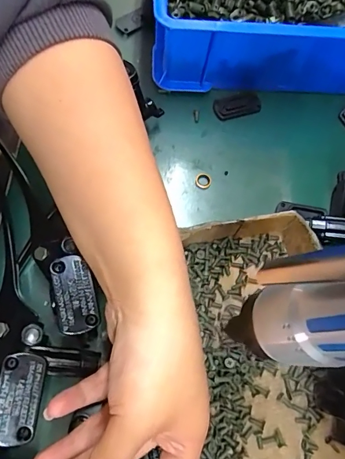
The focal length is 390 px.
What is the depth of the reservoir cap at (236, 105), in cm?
40.9
